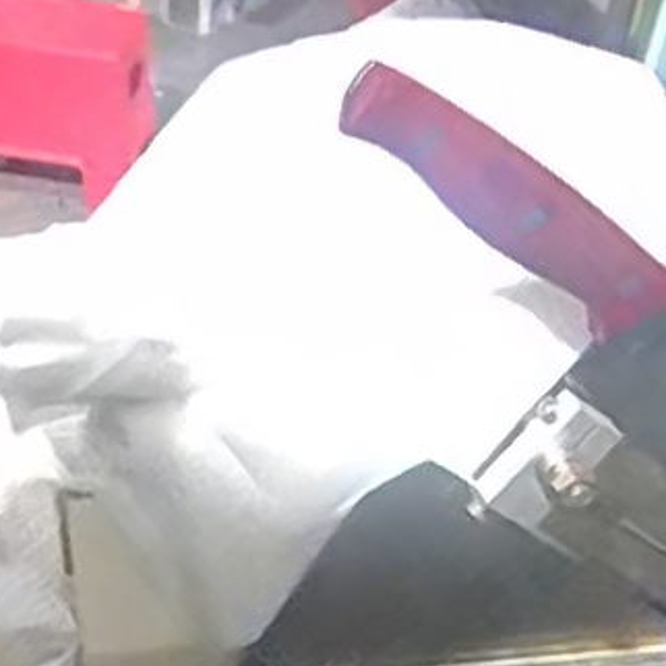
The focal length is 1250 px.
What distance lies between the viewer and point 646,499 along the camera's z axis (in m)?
0.453

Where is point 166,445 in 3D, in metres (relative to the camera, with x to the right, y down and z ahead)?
(-0.056, 0.038, 0.415)

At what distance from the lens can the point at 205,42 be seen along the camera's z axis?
107.68 inches

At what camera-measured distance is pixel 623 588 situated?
473 millimetres

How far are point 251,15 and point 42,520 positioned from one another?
2.243m

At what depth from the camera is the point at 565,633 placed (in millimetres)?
489

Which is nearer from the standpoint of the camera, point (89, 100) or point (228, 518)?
point (228, 518)

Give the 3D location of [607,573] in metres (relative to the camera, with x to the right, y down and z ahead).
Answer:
(0.103, 0.091, 0.472)

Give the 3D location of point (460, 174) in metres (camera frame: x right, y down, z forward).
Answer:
(0.036, -0.045, 0.368)

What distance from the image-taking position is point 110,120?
2.215m

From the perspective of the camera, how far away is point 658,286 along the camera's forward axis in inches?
15.70

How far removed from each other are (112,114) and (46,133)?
123 millimetres

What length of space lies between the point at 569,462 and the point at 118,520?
174 millimetres

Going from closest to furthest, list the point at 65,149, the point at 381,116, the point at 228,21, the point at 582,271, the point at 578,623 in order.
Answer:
the point at 381,116
the point at 582,271
the point at 578,623
the point at 65,149
the point at 228,21

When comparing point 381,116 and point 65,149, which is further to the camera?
point 65,149

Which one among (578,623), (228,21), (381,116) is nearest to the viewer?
(381,116)

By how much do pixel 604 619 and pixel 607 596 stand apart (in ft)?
0.040

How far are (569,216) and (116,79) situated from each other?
1985 millimetres

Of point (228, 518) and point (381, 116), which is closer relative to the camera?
point (381, 116)

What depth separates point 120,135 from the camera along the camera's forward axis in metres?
2.200

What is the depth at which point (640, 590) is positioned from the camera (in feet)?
1.543

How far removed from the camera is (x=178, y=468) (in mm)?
413

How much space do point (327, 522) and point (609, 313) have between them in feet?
0.366
